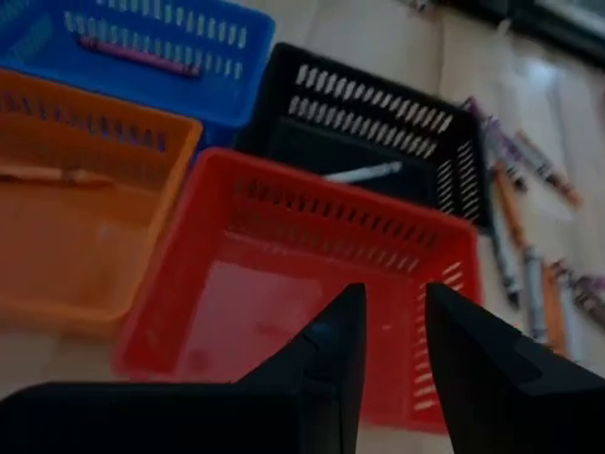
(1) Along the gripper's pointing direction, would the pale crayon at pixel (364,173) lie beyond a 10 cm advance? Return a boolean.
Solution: True
